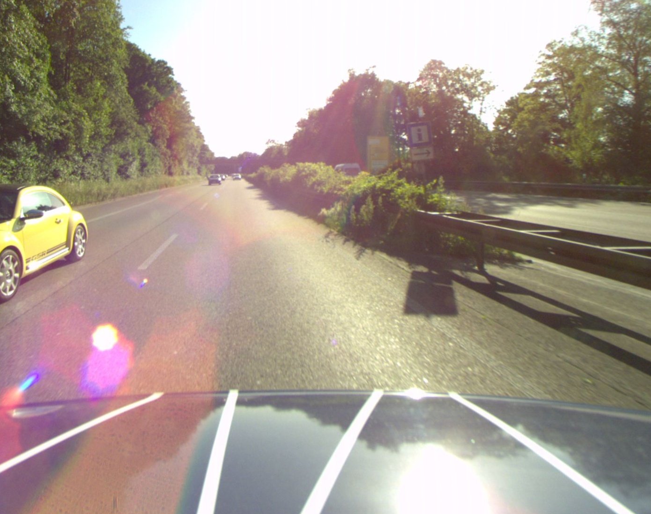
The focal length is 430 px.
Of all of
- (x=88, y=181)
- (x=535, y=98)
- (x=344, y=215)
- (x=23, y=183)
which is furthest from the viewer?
(x=535, y=98)

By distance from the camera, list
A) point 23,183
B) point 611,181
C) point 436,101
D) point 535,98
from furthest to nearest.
1. point 535,98
2. point 436,101
3. point 611,181
4. point 23,183

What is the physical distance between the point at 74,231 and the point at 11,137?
1608 cm

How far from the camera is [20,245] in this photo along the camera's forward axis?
5.23 metres

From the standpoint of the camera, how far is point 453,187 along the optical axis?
1534 inches

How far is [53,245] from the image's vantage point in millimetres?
6248

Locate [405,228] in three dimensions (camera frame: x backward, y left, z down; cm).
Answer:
(-1053, -172, -72)

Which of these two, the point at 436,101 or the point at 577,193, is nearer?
the point at 577,193

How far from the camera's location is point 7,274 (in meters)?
4.81

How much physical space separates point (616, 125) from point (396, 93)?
121ft

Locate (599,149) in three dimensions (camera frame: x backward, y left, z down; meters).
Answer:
(-29.26, -16.08, -6.80)

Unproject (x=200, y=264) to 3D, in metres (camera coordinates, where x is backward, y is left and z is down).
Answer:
(-7.78, 2.34, 0.15)

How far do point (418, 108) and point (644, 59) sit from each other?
89.2 ft

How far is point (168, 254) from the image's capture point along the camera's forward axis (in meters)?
8.67

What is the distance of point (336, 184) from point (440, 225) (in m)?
7.79

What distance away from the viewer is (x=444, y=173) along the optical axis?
4257 cm

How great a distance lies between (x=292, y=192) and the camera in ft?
75.2

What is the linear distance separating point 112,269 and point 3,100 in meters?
17.1

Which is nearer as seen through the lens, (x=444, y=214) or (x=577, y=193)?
(x=444, y=214)

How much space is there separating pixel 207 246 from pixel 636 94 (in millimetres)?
28634

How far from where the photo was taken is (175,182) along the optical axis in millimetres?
52789

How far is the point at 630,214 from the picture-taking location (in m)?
18.6
